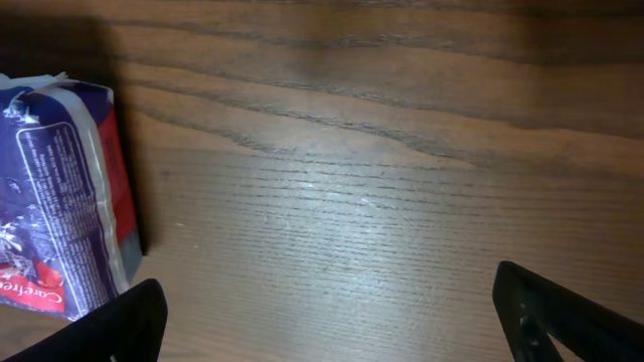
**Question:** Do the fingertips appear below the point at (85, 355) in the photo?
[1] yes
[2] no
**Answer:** 2

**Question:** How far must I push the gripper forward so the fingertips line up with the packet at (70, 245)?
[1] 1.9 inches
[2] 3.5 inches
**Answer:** 1

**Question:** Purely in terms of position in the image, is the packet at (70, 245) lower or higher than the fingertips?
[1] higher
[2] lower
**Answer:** 1

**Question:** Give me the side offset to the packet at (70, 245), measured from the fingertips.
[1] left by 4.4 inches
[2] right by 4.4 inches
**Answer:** 1

